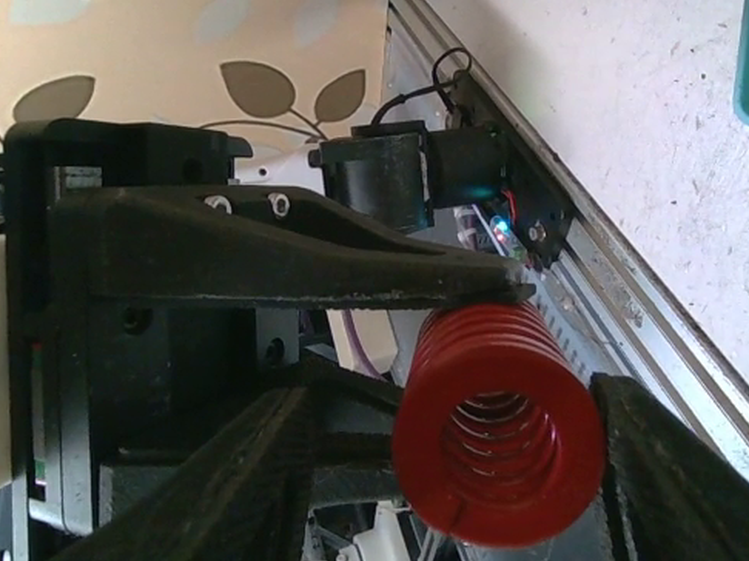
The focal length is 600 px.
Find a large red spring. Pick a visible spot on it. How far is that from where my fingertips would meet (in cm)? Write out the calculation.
Where the fingertips would meet: at (437, 410), depth ≈ 9.6 cm
Large red spring: at (500, 436), depth ≈ 9.5 cm
Forward = object depth - fingertip depth = 9.5 - 9.6 = -0.1 cm
Right of the fingertips ≈ 1.0 cm
Down from the fingertips ≈ 0.4 cm
Total distance = √(forward² + right² + down²) = √((-0.1)² + 1.0² + 0.4²) = 1.1 cm
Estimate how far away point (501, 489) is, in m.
0.088
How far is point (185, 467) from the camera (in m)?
0.066
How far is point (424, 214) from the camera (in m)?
0.462
